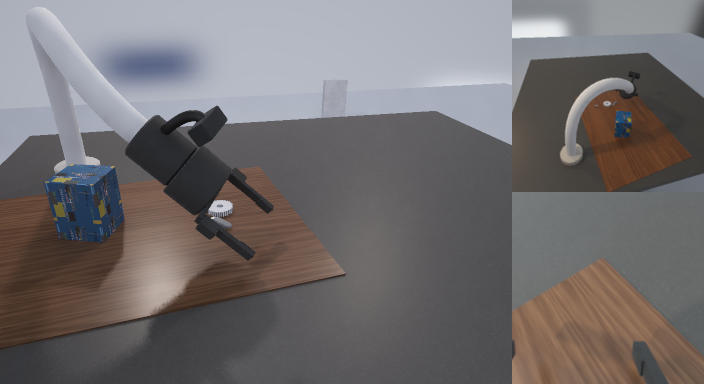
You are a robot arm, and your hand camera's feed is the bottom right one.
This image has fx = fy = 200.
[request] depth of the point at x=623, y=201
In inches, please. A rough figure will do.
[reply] 12
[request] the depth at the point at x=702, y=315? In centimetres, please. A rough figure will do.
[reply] 20
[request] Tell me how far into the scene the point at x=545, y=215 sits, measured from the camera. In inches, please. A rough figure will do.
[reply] 12
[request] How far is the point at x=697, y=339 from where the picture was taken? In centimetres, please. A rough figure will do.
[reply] 19
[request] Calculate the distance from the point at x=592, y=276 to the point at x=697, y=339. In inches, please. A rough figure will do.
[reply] 5
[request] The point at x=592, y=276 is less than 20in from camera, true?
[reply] yes
